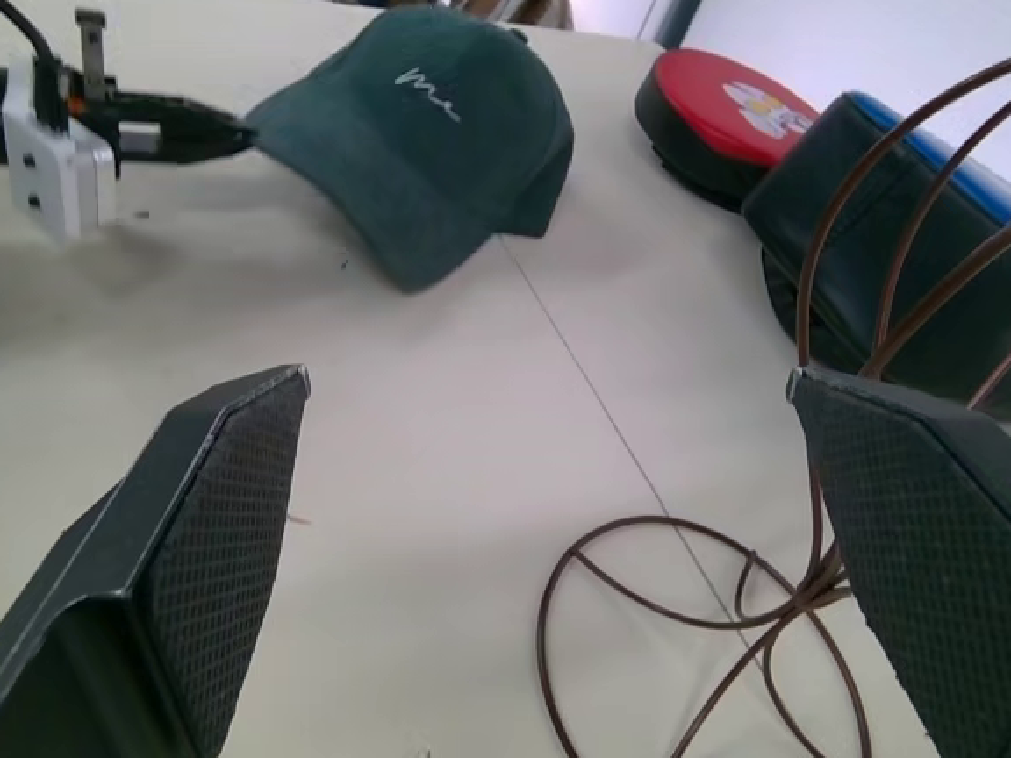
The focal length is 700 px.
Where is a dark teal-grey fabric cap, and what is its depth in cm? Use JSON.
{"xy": [432, 127], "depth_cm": 43.7}
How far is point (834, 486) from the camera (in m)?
0.09
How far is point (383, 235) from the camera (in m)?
0.41
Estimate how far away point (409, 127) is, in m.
0.43
